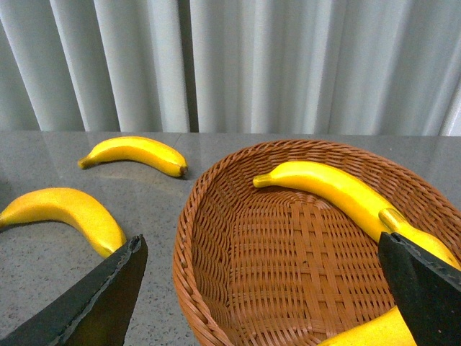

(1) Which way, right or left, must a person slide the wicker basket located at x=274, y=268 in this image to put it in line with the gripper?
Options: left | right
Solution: left
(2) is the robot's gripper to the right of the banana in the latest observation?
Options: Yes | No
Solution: Yes
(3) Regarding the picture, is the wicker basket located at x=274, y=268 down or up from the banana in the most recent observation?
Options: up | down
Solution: down
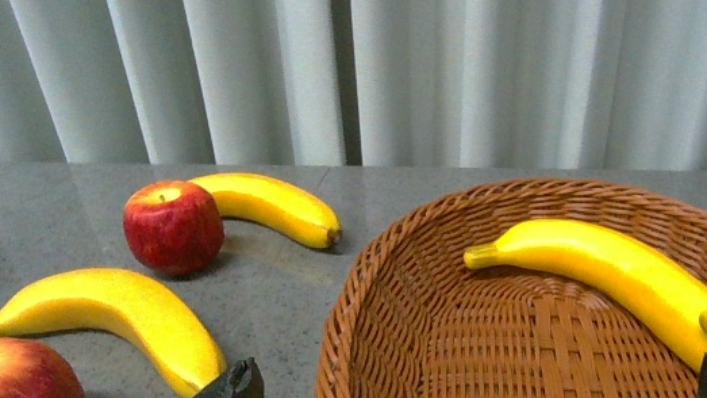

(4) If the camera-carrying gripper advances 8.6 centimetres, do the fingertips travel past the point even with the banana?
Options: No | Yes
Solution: No
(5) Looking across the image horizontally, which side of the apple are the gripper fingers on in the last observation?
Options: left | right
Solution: right
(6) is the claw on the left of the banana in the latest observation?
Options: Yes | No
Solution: No
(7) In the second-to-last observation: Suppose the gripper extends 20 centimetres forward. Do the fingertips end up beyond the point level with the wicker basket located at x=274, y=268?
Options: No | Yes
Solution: Yes
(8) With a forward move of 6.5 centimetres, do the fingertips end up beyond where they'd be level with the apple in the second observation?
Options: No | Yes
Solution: No
